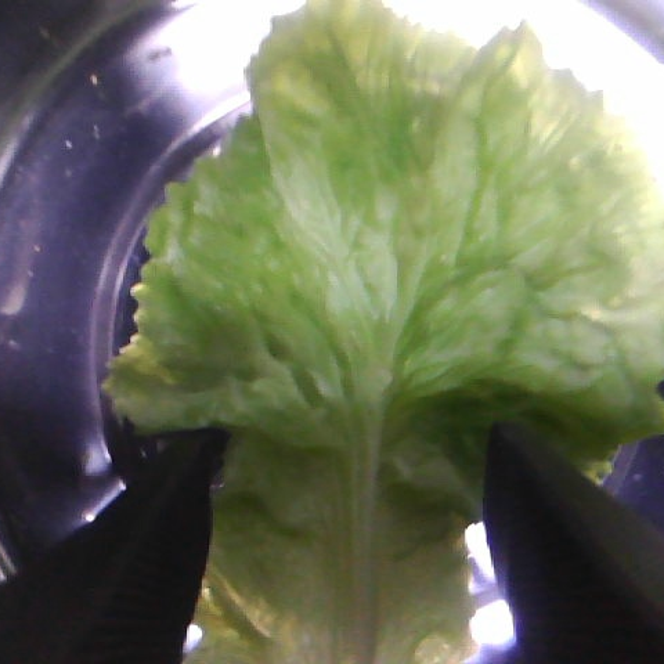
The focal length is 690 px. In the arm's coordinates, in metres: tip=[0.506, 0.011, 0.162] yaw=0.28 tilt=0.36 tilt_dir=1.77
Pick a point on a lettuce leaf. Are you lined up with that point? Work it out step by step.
Lettuce leaf: at (425, 249)
Going straight down, the gripper lands at: (344, 471)
Error right in the image ≈ 0.012 m
Error up in the image ≈ 0.039 m
Image right, in the arm's axes = (cos(yaw), sin(yaw)) = (cos(0.28), sin(0.28)) = (0.961, 0.276)
Image up, in the arm's axes = (-sin(yaw), cos(yaw)) = (-0.276, 0.961)
Move = error right × image right + error up × image up = 0.012 × (0.961, 0.276) + 0.039 × (-0.276, 0.961) = (0.001, 0.041) m
New position = tip + move = (0.506, 0.011) + (0.001, 0.041) = (0.507, 0.052) m
Distance to move = √(0.001² + 0.041²) = 0.041 m
Lined up (within 0.02 m)? 0.041 ≥ 0.02, so no
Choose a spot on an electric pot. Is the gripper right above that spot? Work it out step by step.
Electric pot: at (62, 109)
Going straight down, the gripper lands at: (344, 471)
Error right in the image ≈ -0.063 m
Error up in the image ≈ 0.072 m
Image right, in the arm's axes = (cos(yaw), sin(yaw)) = (cos(0.28), sin(0.28)) = (0.961, 0.276)
Image up, in the arm's axes = (-sin(yaw), cos(yaw)) = (-0.276, 0.961)
Move = error right × image right + error up × image up = -0.063 × (0.961, 0.276) + 0.072 × (-0.276, 0.961) = (-0.080, 0.052) m
New position = tip + move = (0.506, 0.011) + (-0.080, 0.052) = (0.426, 0.063) m
Distance to move = √((-0.080)² + 0.052²) = 0.095 m
Lined up (within 0.02 m)? 0.095 ≥ 0.02, so no
